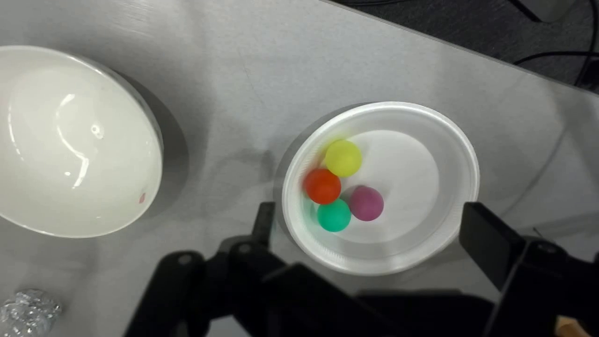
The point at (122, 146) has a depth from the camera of 36.1 cm.
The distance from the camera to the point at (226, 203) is 41.5 cm.
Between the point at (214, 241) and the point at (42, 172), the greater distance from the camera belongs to the point at (214, 241).
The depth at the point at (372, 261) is 45.0 cm.
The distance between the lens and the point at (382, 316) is 7.8 cm.
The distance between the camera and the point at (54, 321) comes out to 45.8 cm.
